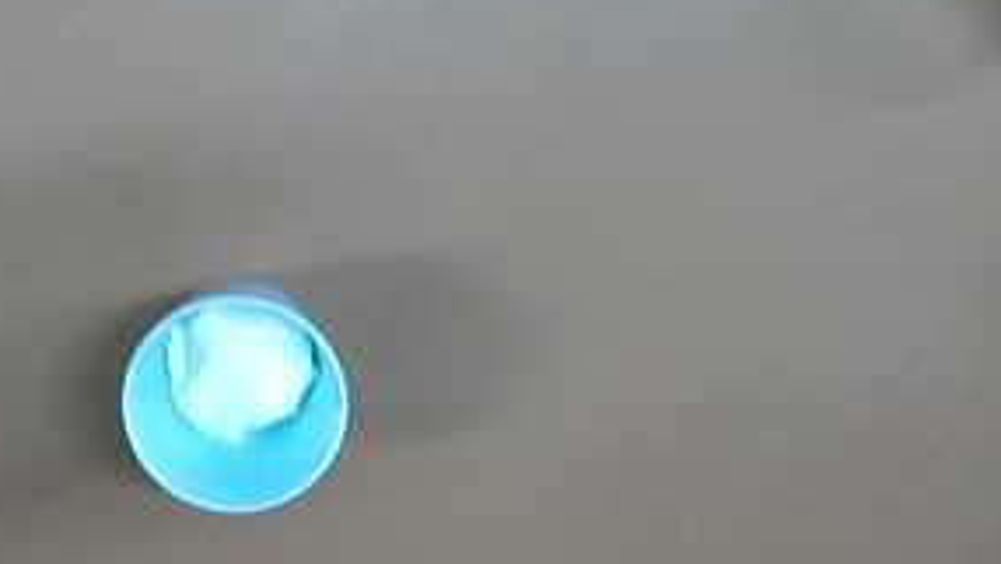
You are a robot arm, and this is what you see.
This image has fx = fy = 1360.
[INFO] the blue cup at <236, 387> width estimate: 3.3 in.
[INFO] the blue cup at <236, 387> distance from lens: 20.8 in.
